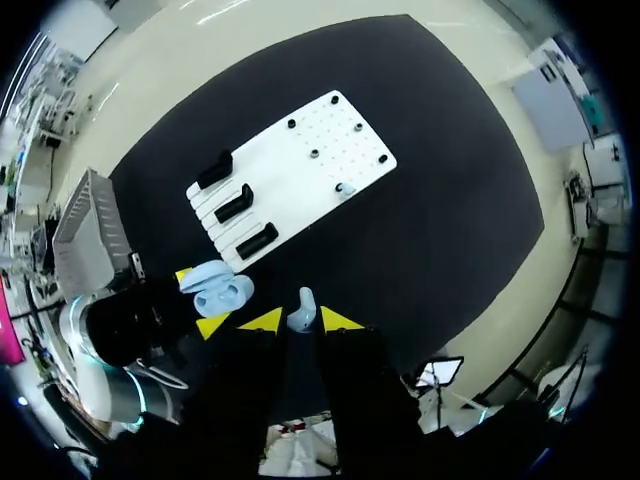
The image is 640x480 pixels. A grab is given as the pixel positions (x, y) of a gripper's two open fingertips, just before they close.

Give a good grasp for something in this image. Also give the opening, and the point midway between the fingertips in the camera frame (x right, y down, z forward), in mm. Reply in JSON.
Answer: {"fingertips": [[336, 199], [350, 180]], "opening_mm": 34, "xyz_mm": [48, -61, 284]}

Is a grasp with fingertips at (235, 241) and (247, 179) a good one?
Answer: No

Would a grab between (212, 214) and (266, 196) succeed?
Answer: Yes

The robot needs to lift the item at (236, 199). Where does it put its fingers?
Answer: [[231, 194], [246, 218]]

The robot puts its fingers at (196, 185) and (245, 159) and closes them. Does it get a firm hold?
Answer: Yes

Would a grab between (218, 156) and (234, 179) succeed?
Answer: Yes

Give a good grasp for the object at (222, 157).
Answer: [[212, 162], [227, 185]]

